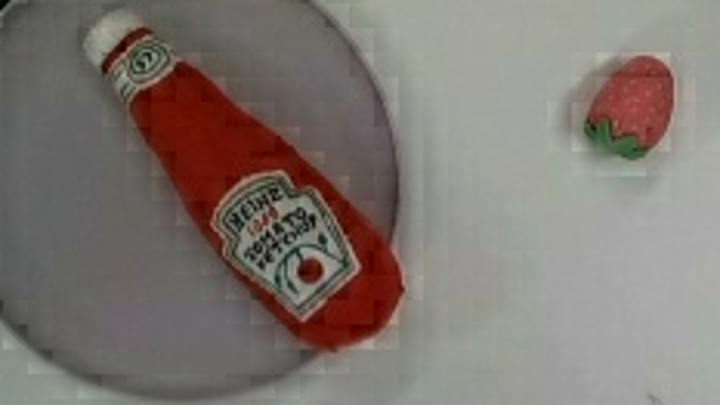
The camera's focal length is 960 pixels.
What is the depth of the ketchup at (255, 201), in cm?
50.3
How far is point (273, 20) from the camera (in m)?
0.529
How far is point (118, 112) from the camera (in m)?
0.529
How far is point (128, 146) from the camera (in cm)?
53.2
